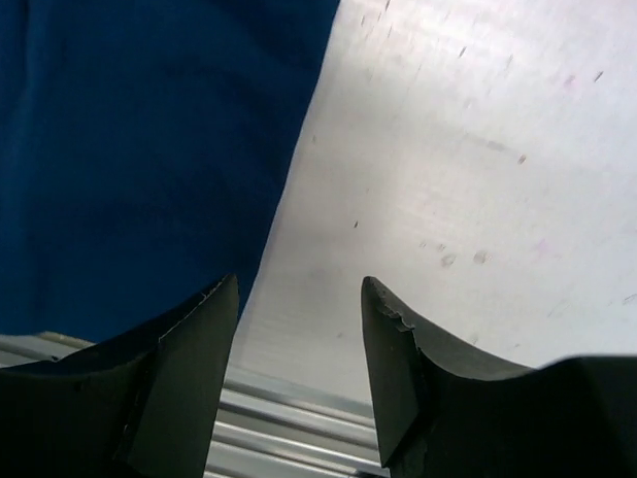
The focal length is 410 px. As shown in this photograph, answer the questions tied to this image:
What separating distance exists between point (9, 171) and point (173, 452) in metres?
0.165

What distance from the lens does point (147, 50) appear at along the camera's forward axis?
161 mm

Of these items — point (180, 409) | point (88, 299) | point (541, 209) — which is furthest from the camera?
point (88, 299)

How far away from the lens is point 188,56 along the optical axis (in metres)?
0.161

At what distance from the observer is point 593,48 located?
0.512 feet

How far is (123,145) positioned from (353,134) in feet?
0.330

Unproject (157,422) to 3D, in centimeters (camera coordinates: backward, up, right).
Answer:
(-7.4, -3.4, -3.0)

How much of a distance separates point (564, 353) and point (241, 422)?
187 millimetres

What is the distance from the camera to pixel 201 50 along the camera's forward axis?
0.160 metres

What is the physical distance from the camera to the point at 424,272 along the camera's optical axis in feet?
0.646

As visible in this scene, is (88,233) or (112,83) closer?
(112,83)

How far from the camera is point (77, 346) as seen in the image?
224 millimetres

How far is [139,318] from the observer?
208 millimetres

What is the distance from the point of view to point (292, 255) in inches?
7.72

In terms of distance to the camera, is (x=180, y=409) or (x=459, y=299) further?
(x=459, y=299)

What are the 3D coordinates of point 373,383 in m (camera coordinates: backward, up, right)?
(-0.125, -0.045, 0.017)

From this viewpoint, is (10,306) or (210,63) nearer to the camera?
(210,63)

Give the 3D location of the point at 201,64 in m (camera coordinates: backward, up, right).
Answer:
(-0.162, 0.071, -0.047)

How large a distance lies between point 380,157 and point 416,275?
0.202ft

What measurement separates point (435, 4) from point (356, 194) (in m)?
0.080

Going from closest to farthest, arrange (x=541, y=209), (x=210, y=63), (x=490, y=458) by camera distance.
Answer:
(x=490, y=458) < (x=210, y=63) < (x=541, y=209)

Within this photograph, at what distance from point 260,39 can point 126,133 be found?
0.071 meters

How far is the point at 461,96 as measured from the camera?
0.541 ft
